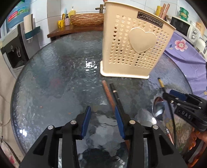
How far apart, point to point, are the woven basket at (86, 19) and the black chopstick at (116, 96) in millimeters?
730 millimetres

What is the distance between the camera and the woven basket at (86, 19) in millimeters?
502 millimetres

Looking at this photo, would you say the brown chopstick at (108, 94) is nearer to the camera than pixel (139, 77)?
yes

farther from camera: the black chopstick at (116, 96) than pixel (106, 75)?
no

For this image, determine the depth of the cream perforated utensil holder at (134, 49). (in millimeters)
126 millimetres

